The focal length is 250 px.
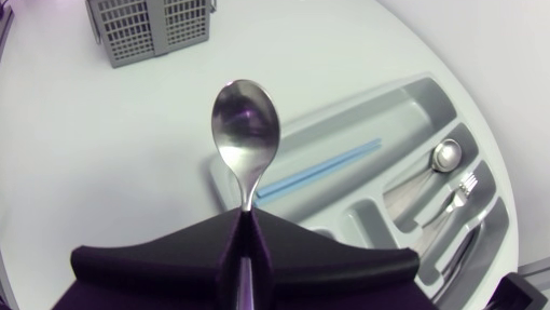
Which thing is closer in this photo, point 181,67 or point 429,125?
point 181,67

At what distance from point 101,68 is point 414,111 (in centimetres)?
46.8

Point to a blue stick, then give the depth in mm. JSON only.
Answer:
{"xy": [319, 170], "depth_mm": 254}

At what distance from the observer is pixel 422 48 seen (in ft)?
1.530

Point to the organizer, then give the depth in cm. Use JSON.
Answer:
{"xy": [388, 119], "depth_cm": 31.9}

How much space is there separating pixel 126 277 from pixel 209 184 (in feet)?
0.642

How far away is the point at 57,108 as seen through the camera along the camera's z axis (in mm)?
216

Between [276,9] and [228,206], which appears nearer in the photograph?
[228,206]

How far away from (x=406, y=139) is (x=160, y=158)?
12.30 inches

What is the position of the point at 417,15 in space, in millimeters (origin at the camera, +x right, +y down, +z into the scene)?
(374, -344, 471)

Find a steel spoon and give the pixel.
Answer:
[246,129]

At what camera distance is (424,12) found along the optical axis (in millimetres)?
451

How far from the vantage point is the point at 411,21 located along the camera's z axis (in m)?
0.496

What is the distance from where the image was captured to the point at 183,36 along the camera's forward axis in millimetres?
279

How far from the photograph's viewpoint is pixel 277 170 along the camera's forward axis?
247 mm

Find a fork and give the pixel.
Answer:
(459, 192)

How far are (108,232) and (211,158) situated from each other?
0.129 metres

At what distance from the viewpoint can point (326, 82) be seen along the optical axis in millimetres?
323

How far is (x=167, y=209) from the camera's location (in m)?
0.208

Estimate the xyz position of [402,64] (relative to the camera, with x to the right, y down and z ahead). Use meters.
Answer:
(0.248, -0.169, 0.401)

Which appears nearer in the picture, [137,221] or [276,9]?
[137,221]
